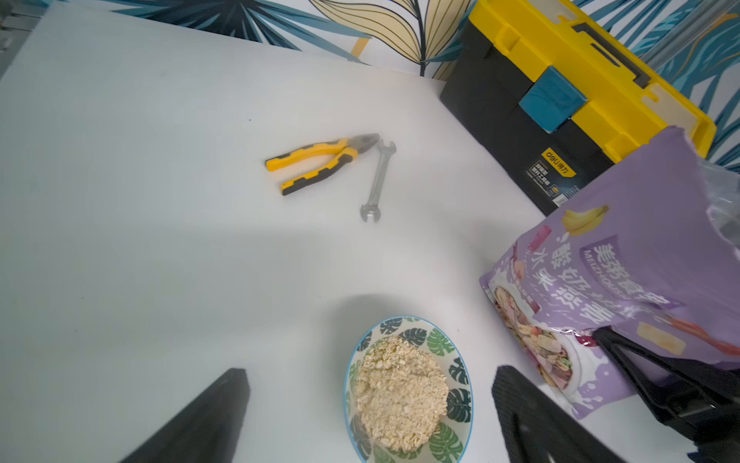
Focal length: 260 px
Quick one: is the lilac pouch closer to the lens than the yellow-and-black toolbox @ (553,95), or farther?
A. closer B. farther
A
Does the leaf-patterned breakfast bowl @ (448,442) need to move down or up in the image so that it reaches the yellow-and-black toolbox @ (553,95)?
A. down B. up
B
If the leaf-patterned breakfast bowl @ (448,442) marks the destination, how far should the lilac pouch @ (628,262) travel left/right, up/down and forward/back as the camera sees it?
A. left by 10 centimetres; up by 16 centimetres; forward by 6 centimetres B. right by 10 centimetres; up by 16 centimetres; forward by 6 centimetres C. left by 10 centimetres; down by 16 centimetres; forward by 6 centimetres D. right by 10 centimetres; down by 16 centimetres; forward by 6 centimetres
C
